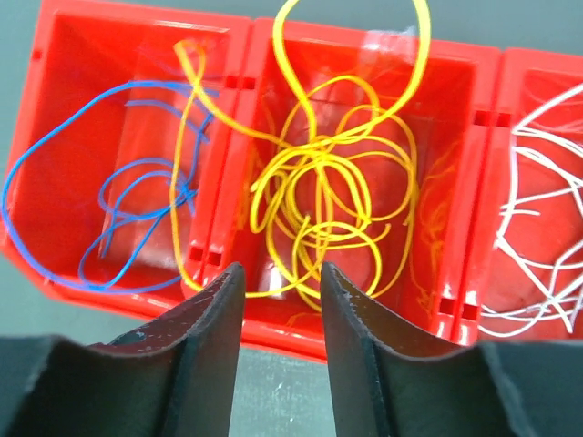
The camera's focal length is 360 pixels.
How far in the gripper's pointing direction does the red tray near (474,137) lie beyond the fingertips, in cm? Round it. 5
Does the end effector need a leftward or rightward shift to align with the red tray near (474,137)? right
